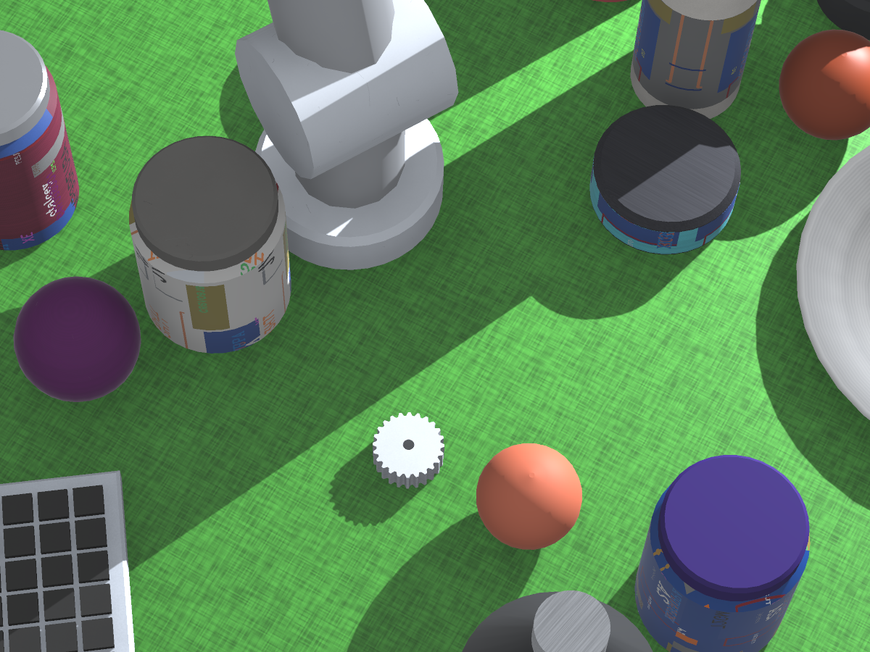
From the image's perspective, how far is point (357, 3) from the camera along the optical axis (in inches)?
45.69

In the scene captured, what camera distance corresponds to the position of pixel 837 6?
4.535ft

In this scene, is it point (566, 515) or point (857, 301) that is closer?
point (566, 515)

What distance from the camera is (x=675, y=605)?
1.156m

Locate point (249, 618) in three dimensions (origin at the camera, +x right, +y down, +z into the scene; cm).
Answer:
(-9.9, 15.6, 122.0)

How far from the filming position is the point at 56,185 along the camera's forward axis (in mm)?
1282

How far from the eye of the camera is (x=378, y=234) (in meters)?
1.289

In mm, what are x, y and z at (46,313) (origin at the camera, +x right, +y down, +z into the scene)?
(-208, -7, 1227)

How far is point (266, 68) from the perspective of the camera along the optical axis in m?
1.191

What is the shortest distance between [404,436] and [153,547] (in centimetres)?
14.8

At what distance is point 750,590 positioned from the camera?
1.120 meters

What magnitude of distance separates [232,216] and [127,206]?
0.147 metres

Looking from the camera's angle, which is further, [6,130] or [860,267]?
[860,267]

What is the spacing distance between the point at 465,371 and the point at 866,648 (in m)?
0.267

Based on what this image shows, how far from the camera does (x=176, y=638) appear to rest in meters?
1.214

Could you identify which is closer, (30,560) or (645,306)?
(30,560)

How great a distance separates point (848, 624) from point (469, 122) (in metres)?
0.372

